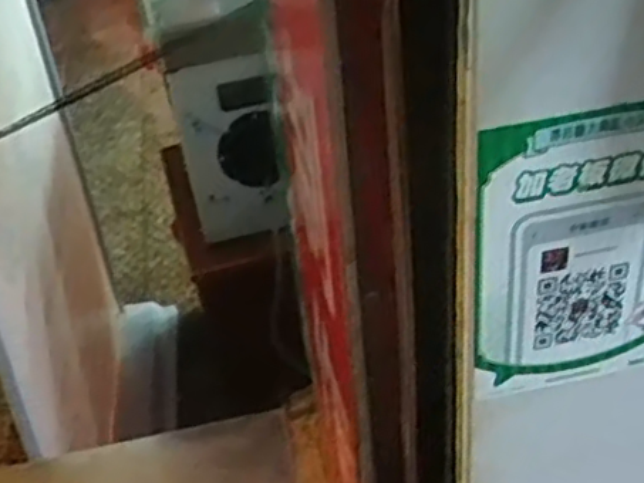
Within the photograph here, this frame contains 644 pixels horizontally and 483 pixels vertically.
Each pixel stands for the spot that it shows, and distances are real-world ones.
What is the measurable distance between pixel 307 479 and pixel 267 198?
0.549m

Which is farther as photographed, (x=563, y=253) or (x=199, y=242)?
(x=199, y=242)

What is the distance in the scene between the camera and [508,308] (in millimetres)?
622

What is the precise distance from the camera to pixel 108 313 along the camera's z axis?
6.589 ft

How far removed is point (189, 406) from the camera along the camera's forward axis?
176.4 cm

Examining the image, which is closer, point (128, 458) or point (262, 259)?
point (128, 458)

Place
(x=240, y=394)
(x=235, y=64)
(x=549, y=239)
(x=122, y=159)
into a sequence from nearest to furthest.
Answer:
1. (x=549, y=239)
2. (x=235, y=64)
3. (x=240, y=394)
4. (x=122, y=159)

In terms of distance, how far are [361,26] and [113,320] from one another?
63.45 inches

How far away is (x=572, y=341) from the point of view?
0.654 metres

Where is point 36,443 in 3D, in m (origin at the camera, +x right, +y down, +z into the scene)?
(-0.405, 0.287, 1.234)

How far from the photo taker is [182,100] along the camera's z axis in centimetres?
145.6

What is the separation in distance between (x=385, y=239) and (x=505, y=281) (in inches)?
3.56

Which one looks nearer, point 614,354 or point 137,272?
point 614,354

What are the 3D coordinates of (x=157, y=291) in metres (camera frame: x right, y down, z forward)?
(-0.441, 0.135, 2.318)

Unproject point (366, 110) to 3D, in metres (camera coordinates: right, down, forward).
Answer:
(0.029, -0.088, 0.575)

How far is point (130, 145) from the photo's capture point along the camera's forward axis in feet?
9.307

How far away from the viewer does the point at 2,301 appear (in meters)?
1.136

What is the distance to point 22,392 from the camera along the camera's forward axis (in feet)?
3.948

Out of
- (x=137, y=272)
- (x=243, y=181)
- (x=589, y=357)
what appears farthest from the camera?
(x=137, y=272)

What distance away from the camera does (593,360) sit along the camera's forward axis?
67.0 centimetres

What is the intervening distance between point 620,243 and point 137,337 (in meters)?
1.626

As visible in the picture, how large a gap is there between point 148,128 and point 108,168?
0.188m

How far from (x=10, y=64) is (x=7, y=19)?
82 mm
